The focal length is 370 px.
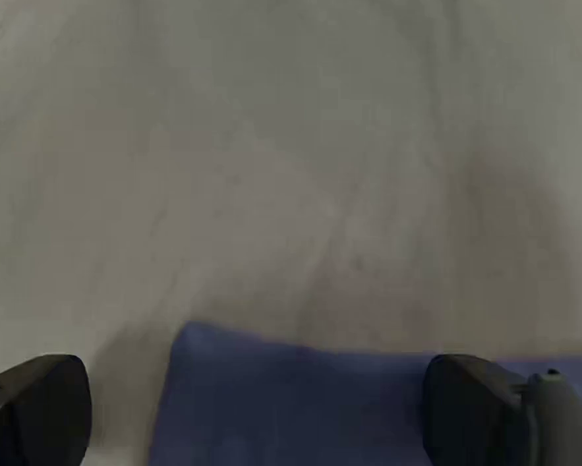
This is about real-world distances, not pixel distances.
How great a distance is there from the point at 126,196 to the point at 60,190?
0.085 feet

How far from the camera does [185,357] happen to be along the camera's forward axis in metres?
0.10

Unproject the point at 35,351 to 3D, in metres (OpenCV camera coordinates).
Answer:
(-0.078, 0.039, 0.095)

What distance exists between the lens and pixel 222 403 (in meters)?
0.10

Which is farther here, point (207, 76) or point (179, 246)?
point (207, 76)

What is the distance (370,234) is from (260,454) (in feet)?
0.26

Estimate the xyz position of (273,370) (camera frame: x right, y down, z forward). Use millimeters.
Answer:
(-5, 40, 105)

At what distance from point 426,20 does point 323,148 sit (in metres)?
0.12

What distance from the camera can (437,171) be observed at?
14.1 cm

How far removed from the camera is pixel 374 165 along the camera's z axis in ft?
0.45

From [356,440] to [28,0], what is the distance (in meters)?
0.26

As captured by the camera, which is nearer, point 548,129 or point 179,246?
point 179,246

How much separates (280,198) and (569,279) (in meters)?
0.13

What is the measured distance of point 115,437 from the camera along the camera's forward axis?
91 millimetres

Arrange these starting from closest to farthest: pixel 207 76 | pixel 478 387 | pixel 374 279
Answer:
pixel 478 387
pixel 374 279
pixel 207 76

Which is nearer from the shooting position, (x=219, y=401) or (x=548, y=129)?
(x=219, y=401)

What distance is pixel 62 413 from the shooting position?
0.08 meters

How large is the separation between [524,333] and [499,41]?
0.17 m

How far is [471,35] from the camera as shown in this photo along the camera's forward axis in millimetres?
183

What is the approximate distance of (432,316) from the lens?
11.9 cm

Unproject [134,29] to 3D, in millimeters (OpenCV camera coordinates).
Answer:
(-73, -96, 149)

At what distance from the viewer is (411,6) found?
7.25 inches

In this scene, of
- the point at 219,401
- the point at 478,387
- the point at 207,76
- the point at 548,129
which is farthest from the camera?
the point at 548,129
